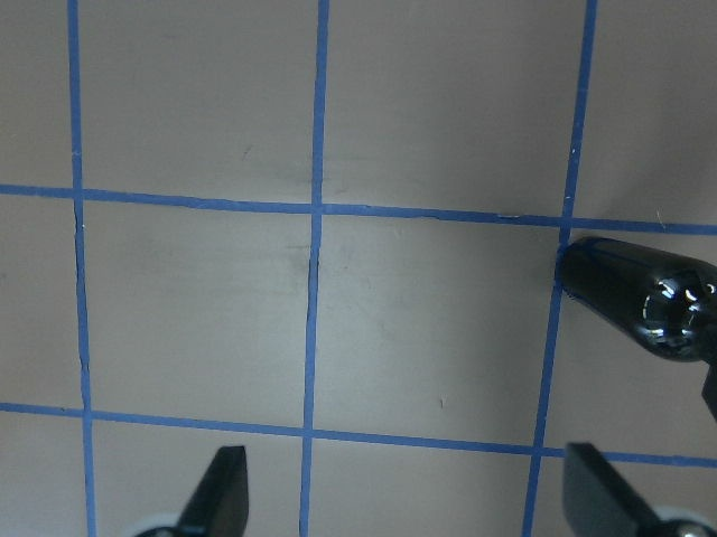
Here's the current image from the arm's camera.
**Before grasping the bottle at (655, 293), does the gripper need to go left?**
No

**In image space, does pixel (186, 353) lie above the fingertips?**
Yes

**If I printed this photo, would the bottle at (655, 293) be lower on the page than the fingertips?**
No

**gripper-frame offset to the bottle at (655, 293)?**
Right 7.3 inches, then up 0.9 inches, then forward 7.5 inches

